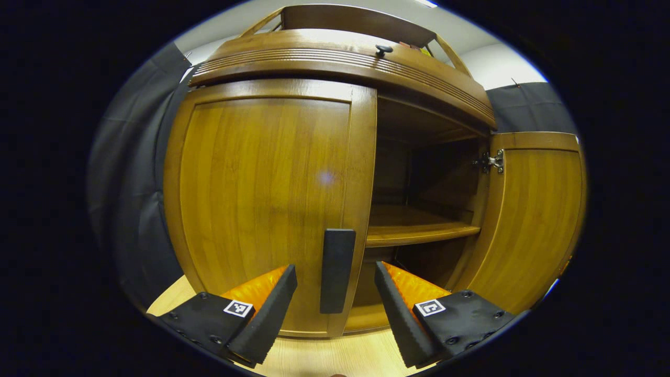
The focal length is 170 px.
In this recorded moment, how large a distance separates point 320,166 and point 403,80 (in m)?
0.175

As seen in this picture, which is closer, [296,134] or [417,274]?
[296,134]

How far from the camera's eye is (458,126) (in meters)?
0.219

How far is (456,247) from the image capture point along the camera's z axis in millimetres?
300

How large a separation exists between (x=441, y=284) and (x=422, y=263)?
0.123 metres

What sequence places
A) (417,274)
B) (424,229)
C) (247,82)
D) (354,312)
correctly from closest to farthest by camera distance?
(247,82), (424,229), (354,312), (417,274)

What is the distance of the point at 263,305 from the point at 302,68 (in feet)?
0.832

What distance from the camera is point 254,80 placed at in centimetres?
14.4

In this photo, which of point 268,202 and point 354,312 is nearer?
point 268,202

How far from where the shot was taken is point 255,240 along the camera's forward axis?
0.174m

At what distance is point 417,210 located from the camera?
0.434 m

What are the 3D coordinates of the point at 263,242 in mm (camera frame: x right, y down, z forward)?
(-84, 69, 177)

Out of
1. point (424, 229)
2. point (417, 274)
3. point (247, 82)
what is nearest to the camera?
point (247, 82)

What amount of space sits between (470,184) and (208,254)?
1.603 ft

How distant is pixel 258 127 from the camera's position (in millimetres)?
159

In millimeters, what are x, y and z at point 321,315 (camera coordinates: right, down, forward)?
(-22, 239, 209)

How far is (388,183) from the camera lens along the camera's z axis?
536 mm

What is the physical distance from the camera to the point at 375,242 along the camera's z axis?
0.209 metres

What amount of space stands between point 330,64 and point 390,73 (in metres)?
0.080

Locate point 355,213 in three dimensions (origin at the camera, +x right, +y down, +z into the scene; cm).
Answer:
(2.4, 3.0, 19.2)

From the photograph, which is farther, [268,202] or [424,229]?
[424,229]

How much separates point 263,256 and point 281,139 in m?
0.159

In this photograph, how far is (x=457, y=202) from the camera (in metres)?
0.312
